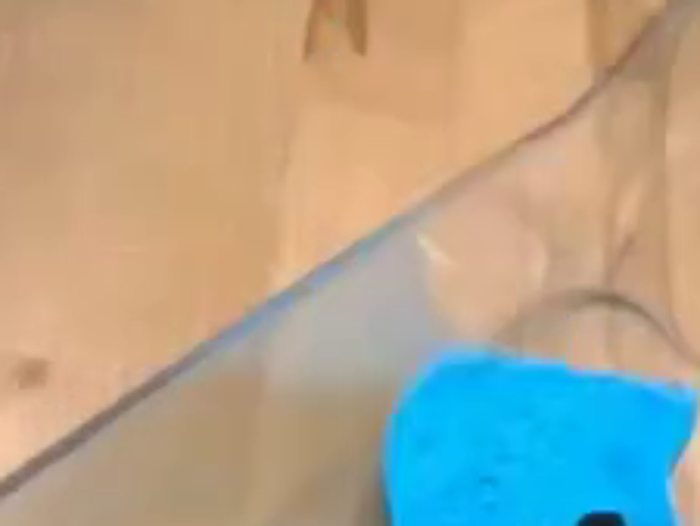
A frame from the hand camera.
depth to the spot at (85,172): 29.0 centimetres
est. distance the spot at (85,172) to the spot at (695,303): 17.9 centimetres
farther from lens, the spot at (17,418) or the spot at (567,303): the spot at (567,303)
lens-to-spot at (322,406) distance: 26.1 centimetres
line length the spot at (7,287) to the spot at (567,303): 14.7 centimetres
